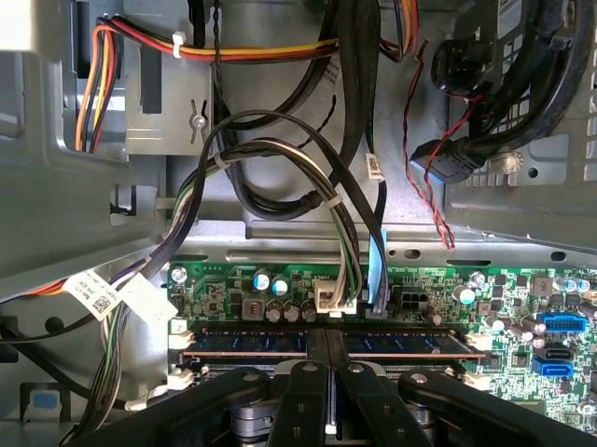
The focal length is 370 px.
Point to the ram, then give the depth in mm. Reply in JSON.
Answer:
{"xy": [253, 342], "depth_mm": 176}

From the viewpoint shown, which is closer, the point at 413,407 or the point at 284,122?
the point at 413,407

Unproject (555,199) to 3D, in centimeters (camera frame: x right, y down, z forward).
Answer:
(8.3, -0.9, 11.9)

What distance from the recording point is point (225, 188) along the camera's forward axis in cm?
20.0

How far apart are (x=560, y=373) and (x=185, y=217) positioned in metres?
0.209

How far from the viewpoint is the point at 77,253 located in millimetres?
109

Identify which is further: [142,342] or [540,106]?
[142,342]

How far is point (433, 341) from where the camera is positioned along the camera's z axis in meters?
0.179

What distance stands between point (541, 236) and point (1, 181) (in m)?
0.157

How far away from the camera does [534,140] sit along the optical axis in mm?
122

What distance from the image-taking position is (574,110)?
0.361 feet

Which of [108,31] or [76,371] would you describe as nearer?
[108,31]

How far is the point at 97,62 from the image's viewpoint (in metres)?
0.165

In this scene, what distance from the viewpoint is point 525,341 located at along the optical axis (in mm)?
191

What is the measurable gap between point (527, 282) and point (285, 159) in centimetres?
14.7

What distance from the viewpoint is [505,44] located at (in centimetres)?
14.7

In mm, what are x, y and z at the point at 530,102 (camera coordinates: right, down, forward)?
(76, -41, 121)

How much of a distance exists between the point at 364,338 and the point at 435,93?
0.442 ft
